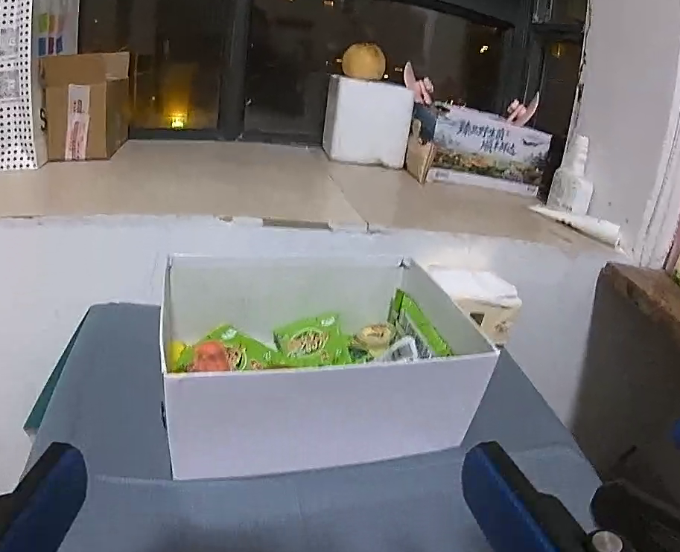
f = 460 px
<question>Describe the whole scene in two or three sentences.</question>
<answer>A white open box containing green packets and a few other small items rests on a grey-blue fabric-like surface, with a gripper's dark blue jaws at the lower corners. Behind it is a window ledge holding a cardboard box, a white block with a round yellowish object on top, a printed box with Chinese writing and a white bottle. It is dark outside the window, with a few lights showing.</answer>
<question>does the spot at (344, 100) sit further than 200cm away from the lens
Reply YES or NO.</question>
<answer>NO</answer>
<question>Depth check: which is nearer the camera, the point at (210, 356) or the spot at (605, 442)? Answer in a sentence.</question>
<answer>The point at (210, 356) sits closer.</answer>
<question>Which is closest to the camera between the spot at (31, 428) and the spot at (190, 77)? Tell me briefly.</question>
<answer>The spot at (31, 428).</answer>
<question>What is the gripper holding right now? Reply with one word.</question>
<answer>Nothing</answer>
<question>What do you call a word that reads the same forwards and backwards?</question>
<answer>It is called a palindrome.</answer>
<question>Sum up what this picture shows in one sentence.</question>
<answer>An open white box with green snack packets inside sits on a grey-blue surface in front of a window ledge, with two dark blue gripper jaws in the foreground.</answer>
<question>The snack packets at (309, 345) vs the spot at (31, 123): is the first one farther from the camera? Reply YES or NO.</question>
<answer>NO</answer>
